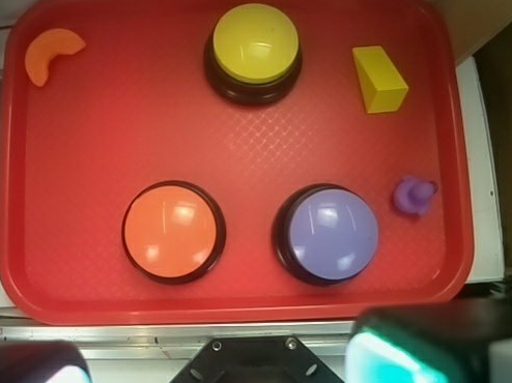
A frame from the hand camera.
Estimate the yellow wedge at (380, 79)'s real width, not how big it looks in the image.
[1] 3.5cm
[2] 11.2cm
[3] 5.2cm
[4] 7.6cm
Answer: 1
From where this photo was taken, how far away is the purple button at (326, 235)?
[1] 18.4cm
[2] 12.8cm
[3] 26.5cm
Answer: 3
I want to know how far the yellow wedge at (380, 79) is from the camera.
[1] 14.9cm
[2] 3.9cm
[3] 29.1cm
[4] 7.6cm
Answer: 3
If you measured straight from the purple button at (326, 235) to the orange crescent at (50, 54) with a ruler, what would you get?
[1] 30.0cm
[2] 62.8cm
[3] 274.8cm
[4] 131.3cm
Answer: 1
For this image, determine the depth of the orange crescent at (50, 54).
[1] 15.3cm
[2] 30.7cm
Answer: 2
